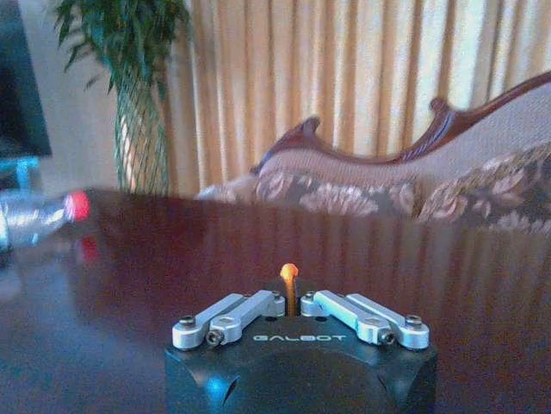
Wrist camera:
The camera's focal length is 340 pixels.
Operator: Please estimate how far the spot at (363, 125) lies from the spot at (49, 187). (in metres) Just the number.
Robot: 2.15
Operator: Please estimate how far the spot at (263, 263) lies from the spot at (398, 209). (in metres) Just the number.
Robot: 1.14
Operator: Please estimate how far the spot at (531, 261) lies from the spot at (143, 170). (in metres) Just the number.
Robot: 2.16
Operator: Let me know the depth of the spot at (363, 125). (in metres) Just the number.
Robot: 2.05
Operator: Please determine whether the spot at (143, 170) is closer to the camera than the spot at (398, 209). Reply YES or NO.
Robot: NO
